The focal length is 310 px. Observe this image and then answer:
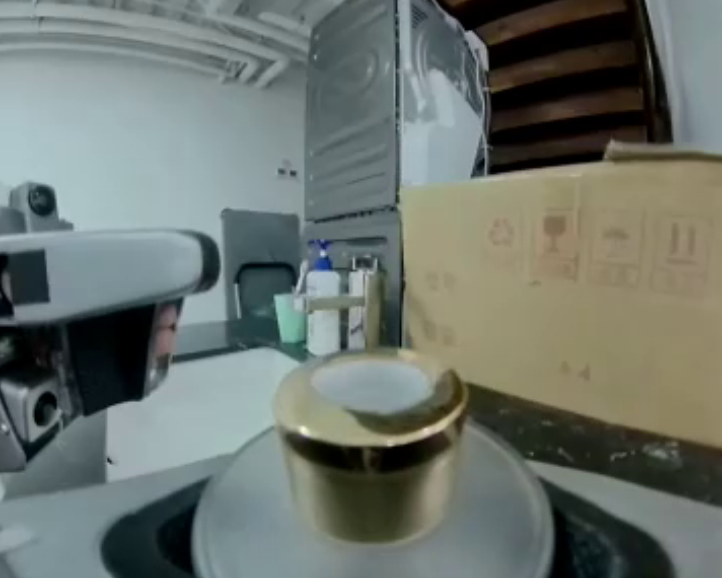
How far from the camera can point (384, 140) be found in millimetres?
849

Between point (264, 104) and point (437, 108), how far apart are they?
2.204m

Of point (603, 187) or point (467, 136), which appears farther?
point (467, 136)

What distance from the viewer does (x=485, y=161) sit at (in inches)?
40.89

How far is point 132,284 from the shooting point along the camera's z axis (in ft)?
0.310

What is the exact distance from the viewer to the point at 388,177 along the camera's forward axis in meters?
0.852

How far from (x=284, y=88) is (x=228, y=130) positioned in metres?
0.723

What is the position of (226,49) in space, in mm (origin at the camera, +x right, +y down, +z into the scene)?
(-1032, -1800, 1902)

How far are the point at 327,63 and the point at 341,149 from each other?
15.30 inches

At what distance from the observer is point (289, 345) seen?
61.0cm

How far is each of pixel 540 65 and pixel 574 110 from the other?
0.366 m

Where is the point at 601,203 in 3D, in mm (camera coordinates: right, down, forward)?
(225, -83, 236)

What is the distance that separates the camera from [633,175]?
0.680 feet

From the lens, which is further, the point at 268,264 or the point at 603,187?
the point at 268,264

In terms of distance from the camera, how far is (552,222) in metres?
0.279

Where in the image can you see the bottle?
[372,536]

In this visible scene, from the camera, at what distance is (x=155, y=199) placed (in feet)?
6.592

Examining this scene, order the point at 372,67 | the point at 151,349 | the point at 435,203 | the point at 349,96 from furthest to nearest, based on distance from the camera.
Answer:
the point at 349,96, the point at 372,67, the point at 435,203, the point at 151,349
